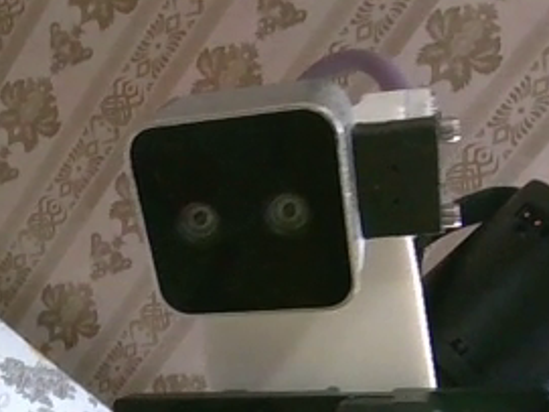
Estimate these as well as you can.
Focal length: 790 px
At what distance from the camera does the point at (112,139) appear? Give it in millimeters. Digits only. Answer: 730
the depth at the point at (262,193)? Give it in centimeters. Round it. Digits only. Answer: 15
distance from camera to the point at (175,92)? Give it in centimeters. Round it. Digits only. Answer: 72
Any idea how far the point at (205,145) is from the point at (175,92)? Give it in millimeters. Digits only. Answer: 578
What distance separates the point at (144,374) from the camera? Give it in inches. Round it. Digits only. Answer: 29
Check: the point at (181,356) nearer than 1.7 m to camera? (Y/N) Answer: Y
